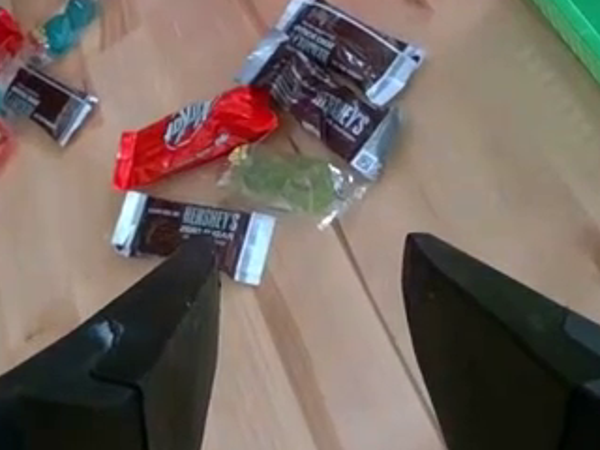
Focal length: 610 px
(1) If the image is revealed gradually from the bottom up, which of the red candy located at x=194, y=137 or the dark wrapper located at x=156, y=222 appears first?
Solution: the dark wrapper
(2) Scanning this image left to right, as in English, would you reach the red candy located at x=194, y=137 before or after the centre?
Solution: before
